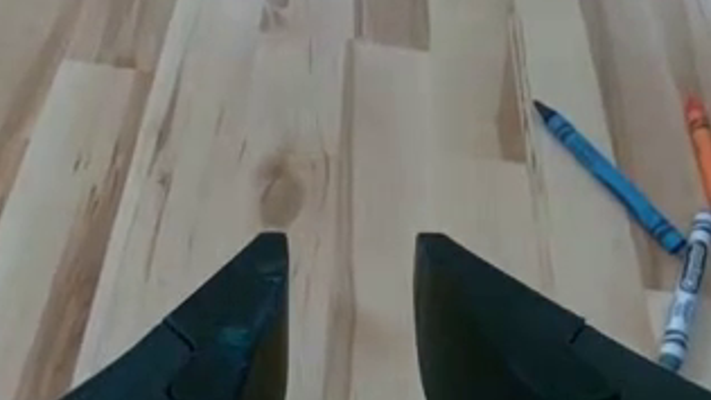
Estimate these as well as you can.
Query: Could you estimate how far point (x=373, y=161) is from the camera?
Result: 13.0 inches
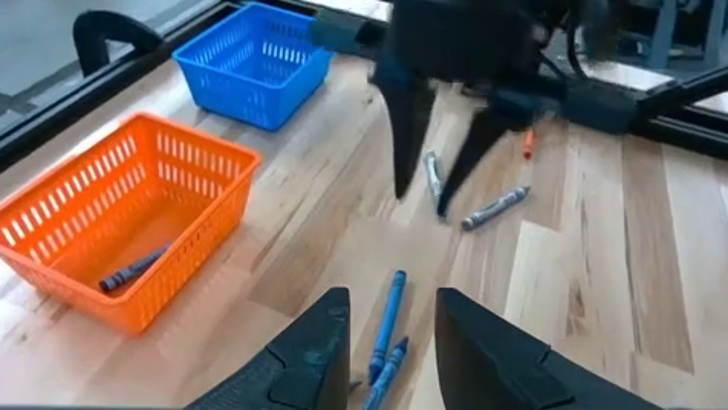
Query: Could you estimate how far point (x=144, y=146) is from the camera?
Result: 15.3 inches
